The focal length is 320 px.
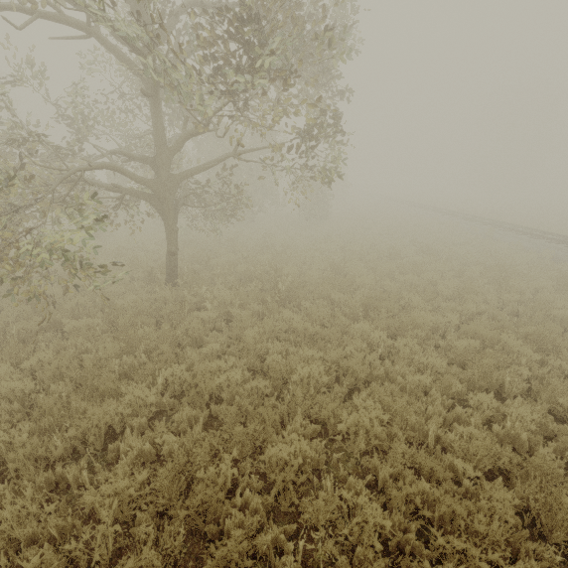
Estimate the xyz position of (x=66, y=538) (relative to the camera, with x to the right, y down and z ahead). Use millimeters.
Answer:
(-2468, 2888, 3479)

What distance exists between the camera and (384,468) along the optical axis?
4.17 m

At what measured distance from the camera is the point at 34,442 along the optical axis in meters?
4.09

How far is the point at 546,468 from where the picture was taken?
4.31 m

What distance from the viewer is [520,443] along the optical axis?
190 inches

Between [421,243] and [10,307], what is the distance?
17013 mm

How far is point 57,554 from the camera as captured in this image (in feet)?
10.8

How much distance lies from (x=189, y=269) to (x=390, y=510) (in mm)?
9285

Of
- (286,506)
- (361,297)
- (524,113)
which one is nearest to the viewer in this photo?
(286,506)

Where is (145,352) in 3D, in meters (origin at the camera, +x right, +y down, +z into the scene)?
(-2.99, 1.48, 6.79)

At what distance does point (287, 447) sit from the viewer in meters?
4.18

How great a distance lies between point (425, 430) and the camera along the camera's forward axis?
16.2ft

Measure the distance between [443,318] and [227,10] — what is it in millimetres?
8552

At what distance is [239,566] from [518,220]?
1287 inches

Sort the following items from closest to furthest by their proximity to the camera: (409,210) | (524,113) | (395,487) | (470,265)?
(395,487)
(470,265)
(409,210)
(524,113)

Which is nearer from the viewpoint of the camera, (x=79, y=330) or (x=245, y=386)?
(x=245, y=386)

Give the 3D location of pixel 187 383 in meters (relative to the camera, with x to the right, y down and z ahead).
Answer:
(-1.78, 1.84, 5.77)

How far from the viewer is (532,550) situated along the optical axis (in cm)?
355

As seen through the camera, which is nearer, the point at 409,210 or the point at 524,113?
the point at 409,210

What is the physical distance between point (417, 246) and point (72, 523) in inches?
683
